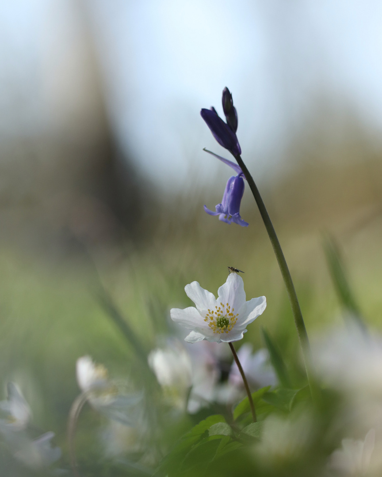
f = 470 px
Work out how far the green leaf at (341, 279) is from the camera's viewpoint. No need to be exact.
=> 205 millimetres
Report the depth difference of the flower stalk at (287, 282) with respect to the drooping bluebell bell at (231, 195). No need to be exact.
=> -39 millimetres
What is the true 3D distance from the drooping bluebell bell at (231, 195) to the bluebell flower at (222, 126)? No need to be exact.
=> 29 millimetres
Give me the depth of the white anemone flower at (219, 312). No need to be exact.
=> 158 millimetres
